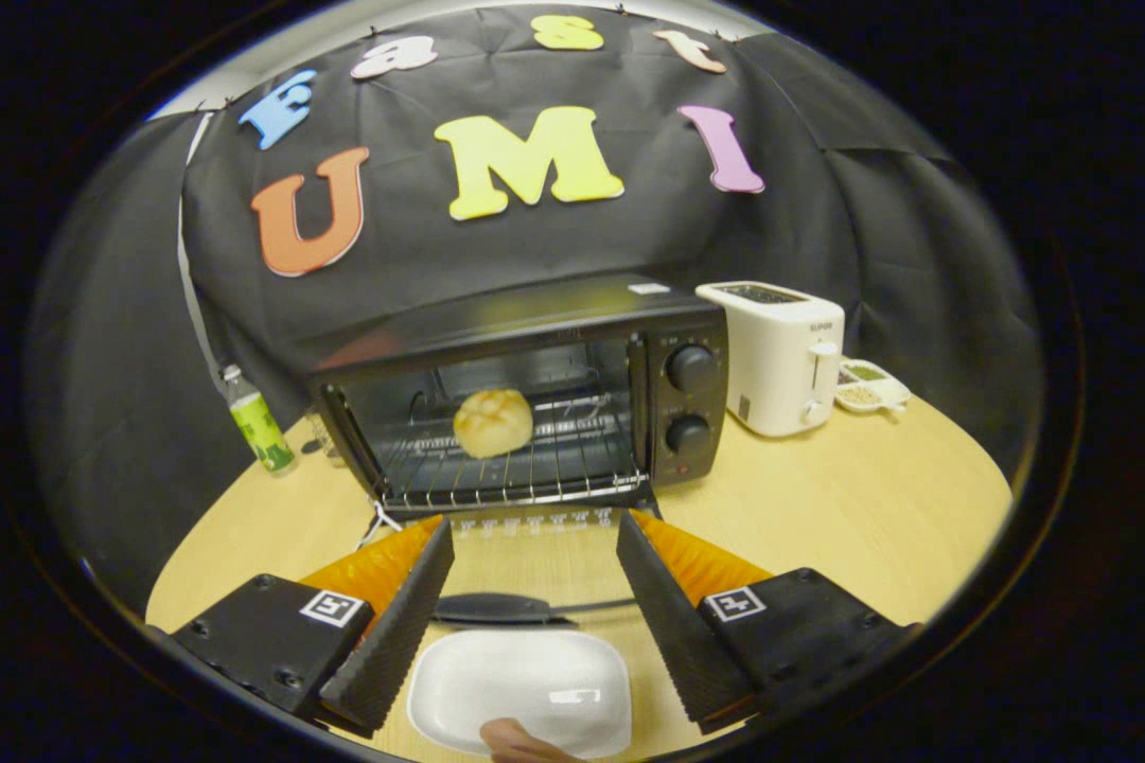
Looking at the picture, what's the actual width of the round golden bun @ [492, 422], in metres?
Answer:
0.07 metres.
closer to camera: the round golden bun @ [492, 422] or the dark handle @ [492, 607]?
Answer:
The dark handle.
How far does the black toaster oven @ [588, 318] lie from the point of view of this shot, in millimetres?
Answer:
215 millimetres.
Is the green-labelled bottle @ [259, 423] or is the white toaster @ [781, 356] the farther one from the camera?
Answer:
The green-labelled bottle.
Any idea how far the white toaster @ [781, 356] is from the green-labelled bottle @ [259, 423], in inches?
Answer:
26 inches.
